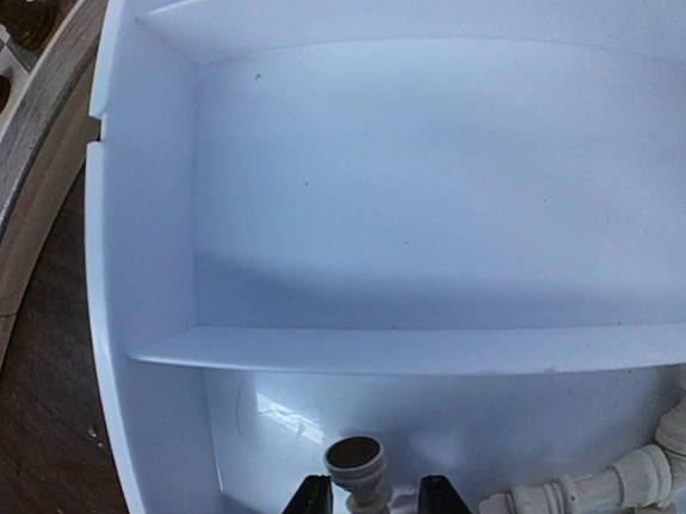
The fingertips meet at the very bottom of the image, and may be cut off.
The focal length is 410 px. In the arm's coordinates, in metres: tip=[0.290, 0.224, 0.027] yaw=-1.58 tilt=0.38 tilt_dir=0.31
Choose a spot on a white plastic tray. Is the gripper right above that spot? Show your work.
White plastic tray: pixel (414, 196)
Where the gripper would land: (376, 491)
Error right in the picture ≈ 0.010 m
Error up in the picture ≈ 0.074 m
Picture right, in the arm's axes = (cos(yaw), sin(yaw)) = (cos(-1.58), sin(-1.58)) = (-0.009, -1.000)
Picture up, in the arm's axes = (-sin(yaw), cos(yaw)) = (1.000, -0.009)
Move = error right · picture right + error up · picture up = 0.010 · (-0.009, -1.000) + 0.074 · (1.000, -0.009) = (0.074, -0.011) m
Goal = tip + move = (0.290, 0.224) + (0.074, -0.011) = (0.364, 0.213) m
Distance to move = √(0.074² + (-0.011)²) = 0.075 m
Lined up (within 0.02 m)? 0.075 ≥ 0.02, so no
